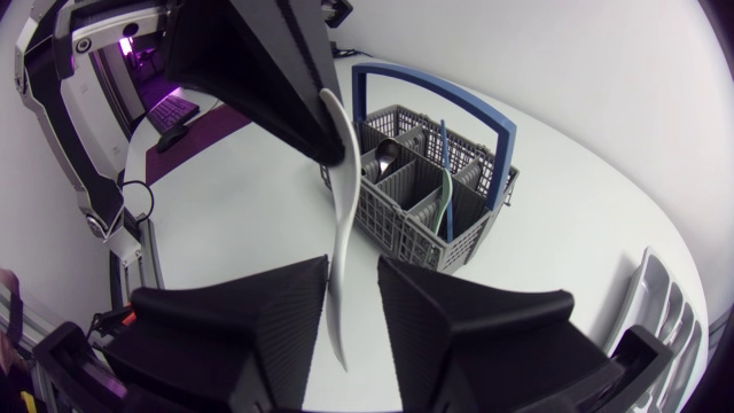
> What's the distance to pixel (224, 232) from the camera position?
About 40.2 cm.
> Does the camera see pixel (506, 227) at a greater distance than pixel (509, 28)? Write 1 for yes and 0 for no.
0
> Looking at this photo, would you say pixel (192, 139) is nearer to the camera than pixel (517, 260)? Write 1 for yes and 0 for no.
0
> Depth reading at pixel (360, 244)?
About 36.3 cm.
> How far off is pixel (506, 227) from pixel (509, 28)?
About 51.4 cm.
> What is the direct line distance between pixel (360, 244) and pixel (517, 260)?
About 23.0 cm.
> What distance is pixel (484, 132) from the camera at?
About 52.2 cm.
> What distance is there between pixel (224, 232) and pixel (192, 139)?
About 42.1 cm.
